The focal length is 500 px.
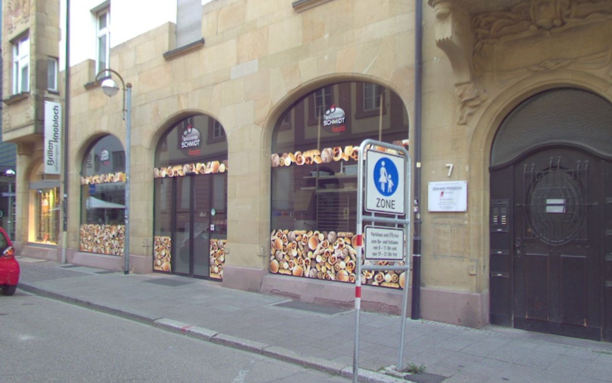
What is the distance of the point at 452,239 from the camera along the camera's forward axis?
692cm

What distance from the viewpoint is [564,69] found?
6.21m

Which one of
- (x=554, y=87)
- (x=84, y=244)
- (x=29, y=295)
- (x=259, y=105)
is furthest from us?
(x=84, y=244)

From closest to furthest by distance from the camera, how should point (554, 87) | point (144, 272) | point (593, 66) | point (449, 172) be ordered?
point (593, 66) < point (554, 87) < point (449, 172) < point (144, 272)

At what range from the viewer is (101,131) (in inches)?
538

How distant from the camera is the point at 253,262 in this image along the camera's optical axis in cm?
944

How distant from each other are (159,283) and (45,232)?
917 cm

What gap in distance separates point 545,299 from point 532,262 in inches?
17.9

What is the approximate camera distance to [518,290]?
21.7 ft

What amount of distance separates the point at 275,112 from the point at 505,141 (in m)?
3.96

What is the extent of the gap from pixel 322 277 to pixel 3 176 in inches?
871

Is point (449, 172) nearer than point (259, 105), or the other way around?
point (449, 172)

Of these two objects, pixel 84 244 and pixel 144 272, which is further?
pixel 84 244

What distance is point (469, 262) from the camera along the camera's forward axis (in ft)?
22.2

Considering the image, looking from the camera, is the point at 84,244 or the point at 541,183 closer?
the point at 541,183

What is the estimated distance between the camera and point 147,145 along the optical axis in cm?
1210

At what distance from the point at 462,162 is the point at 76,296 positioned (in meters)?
7.28

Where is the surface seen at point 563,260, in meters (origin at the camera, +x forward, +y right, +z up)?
(6.29, 3.13, -0.82)

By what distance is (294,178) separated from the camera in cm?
1002

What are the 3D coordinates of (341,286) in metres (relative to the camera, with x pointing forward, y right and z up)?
(8.22, 0.57, -1.50)

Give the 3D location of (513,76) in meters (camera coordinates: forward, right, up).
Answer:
(6.49, 2.58, 1.39)

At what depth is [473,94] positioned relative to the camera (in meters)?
6.69

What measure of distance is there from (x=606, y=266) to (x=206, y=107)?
764 cm
